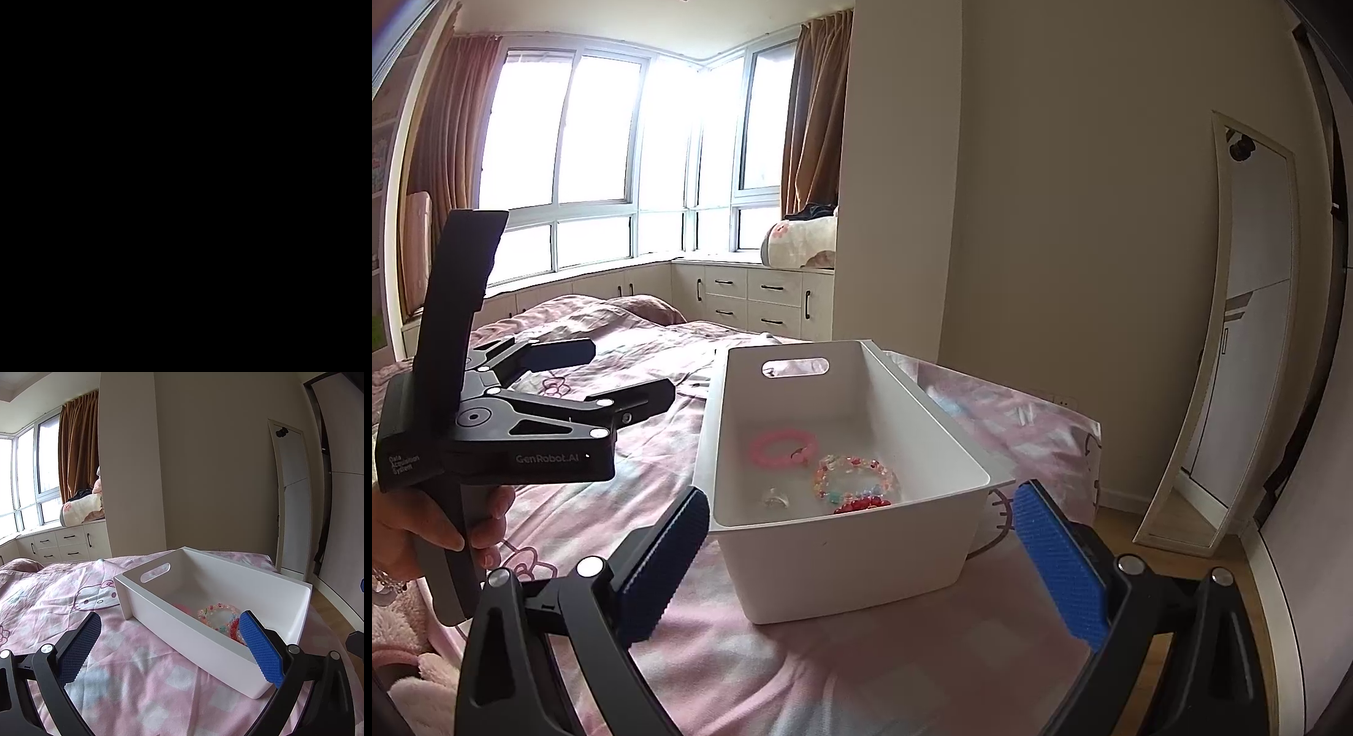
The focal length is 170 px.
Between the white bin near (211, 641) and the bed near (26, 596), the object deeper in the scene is the bed.
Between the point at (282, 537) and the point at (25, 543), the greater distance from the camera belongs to the point at (25, 543).
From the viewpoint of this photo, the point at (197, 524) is 1.155 metres away.
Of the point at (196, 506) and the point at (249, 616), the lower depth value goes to the point at (249, 616).
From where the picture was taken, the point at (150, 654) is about 0.235 metres away.
